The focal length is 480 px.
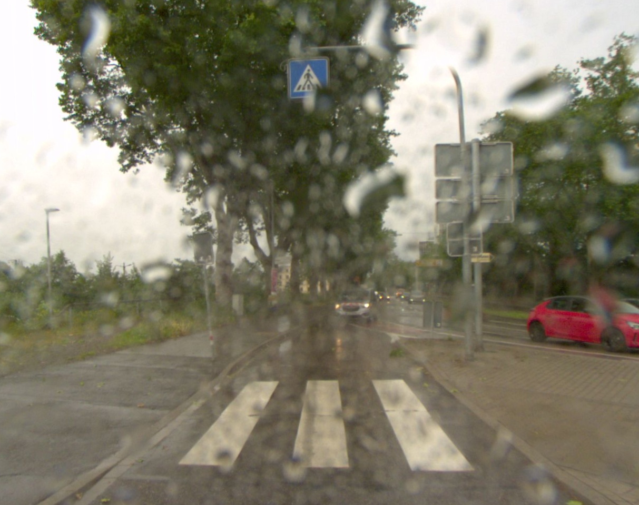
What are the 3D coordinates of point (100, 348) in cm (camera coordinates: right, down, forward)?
(-598, 258, 1217)

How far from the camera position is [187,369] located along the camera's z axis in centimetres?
962

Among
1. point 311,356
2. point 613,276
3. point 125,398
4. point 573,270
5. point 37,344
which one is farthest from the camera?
point 573,270

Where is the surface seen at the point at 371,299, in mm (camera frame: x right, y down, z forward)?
(2435, 2407, 24561)

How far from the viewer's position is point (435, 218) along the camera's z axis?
1123 cm

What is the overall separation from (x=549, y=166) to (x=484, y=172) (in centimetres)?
2984

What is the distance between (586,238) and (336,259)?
106ft

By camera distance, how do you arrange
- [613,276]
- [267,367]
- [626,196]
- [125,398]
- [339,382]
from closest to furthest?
[125,398] < [339,382] < [267,367] < [626,196] < [613,276]

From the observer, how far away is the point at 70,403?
645 centimetres

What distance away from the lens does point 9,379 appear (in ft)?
25.8

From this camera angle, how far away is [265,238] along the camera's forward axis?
3422 centimetres

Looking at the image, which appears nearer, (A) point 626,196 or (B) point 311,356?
(B) point 311,356

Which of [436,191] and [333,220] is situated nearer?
[436,191]

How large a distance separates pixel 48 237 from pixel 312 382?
14.0 metres

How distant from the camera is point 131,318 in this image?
22.2 m

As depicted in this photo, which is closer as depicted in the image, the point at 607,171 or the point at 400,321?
the point at 400,321

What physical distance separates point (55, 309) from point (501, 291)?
6667 cm

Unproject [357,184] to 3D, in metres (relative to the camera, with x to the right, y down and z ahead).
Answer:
(3.87, -7.67, 57.09)

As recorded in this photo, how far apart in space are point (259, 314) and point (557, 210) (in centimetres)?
3267

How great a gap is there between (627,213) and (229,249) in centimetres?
2983

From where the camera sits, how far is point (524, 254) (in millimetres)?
61053

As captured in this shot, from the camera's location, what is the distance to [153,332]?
44.8ft

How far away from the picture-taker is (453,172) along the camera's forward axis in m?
11.4
